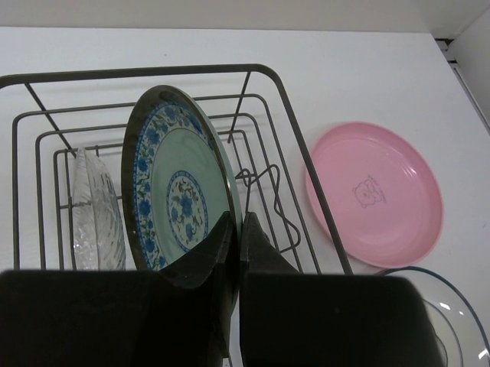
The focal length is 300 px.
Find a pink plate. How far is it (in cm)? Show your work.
Location: (380, 187)
Opposite edges: (356, 122), (409, 264)
Size in the image = √((409 − 356)² + (264 − 122)²) = 152 px
Real size ≈ 20.0 cm
Distance = focal length × real size / size in the image = 300 × 20.0 / 152 = 39.5 cm
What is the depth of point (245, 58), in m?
0.448
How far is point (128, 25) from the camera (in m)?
0.413
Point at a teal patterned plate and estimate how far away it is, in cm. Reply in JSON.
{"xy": [178, 179], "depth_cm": 19.4}
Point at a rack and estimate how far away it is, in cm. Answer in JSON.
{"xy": [279, 221], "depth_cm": 36.4}
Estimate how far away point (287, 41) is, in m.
0.483
